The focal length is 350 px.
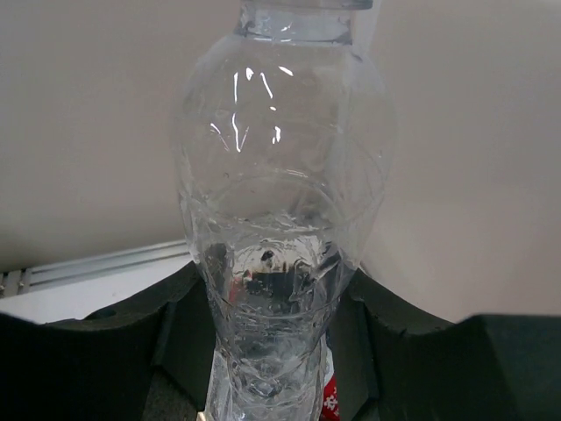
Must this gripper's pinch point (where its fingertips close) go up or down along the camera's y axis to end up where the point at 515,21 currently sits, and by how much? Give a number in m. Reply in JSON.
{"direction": "up", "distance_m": 0.229}

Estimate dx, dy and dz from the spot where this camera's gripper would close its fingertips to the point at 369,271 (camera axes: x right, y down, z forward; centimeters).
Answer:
(18.0, 11.7, 59.0)

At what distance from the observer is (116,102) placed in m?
0.554

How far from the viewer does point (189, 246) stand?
2.454 ft

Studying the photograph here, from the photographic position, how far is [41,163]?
0.572 meters

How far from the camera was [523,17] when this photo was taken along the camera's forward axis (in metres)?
0.375

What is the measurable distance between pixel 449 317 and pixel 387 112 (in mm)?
352

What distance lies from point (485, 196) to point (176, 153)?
520mm

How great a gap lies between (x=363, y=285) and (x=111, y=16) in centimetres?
54.6

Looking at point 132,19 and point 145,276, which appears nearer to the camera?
point 132,19

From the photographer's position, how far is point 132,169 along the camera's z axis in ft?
2.107

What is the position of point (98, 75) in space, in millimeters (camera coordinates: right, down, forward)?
(-290, -202, 520)

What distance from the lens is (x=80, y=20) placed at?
1.525 ft

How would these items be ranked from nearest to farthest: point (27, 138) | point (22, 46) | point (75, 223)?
point (22, 46)
point (27, 138)
point (75, 223)

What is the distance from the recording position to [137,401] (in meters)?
0.068

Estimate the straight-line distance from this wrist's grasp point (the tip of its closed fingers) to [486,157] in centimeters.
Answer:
39.7

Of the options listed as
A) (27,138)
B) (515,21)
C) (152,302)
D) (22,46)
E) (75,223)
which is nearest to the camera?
(152,302)

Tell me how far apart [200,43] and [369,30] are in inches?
10.85

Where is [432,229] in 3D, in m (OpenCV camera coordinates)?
(0.229, 0.034, 0.546)

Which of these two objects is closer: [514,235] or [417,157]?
[514,235]

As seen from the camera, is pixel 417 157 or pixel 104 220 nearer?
pixel 417 157

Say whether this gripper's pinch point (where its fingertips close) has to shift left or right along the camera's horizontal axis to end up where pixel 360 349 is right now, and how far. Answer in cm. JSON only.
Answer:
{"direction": "right", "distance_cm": 2.1}

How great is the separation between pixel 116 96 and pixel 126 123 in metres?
0.048

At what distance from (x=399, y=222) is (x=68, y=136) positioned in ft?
1.911

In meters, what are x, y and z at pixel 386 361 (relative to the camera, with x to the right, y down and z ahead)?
(0.015, 0.024, 0.054)

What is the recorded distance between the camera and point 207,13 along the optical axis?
0.522 meters

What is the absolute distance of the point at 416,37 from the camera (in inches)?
20.52
